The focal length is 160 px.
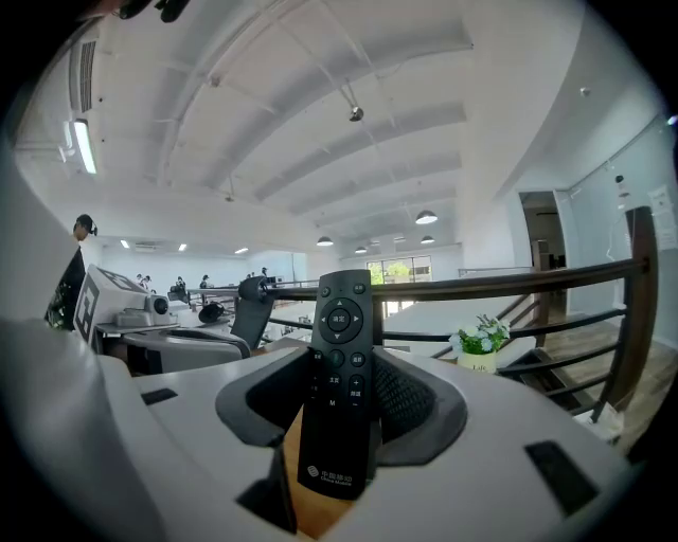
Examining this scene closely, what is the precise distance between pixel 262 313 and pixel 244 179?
387.3 centimetres

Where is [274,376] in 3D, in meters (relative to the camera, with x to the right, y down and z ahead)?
(-0.031, 0.049, 0.065)

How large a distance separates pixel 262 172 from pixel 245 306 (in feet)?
11.55

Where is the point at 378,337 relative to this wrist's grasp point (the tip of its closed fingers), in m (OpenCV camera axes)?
(0.184, 0.250, 0.592)

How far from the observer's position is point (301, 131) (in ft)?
7.67

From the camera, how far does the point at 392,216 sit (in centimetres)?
495.9

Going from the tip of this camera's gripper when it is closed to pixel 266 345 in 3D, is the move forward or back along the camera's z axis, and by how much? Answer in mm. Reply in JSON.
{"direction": "forward", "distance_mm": 643}

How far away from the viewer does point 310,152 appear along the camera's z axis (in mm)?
2886

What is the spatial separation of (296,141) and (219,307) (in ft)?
10.20

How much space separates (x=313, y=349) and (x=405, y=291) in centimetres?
60.2

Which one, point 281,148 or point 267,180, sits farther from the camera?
point 267,180

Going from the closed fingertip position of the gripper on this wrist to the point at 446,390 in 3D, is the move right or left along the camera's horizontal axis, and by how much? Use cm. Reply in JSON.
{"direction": "right", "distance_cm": 4.9}

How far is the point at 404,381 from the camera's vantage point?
6.6 centimetres

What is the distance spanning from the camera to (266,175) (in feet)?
10.84

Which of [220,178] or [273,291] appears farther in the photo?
[220,178]

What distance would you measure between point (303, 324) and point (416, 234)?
5.49 metres

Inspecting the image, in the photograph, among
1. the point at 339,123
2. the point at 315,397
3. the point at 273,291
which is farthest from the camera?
the point at 339,123

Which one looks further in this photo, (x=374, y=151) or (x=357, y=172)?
(x=357, y=172)

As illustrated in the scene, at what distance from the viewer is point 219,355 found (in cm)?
9.6

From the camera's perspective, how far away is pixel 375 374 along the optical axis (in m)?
0.09

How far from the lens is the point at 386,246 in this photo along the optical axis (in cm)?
562.7

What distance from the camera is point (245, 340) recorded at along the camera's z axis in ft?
2.76

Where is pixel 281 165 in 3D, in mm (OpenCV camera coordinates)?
(-1314, -2366, 3105)

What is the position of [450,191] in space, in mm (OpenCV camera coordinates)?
(3084, -2244, 3702)

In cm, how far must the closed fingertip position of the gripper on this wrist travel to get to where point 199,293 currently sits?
321.1

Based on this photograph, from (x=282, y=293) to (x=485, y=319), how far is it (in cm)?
102.4

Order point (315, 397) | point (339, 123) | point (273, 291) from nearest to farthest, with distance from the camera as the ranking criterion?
point (315, 397) → point (273, 291) → point (339, 123)
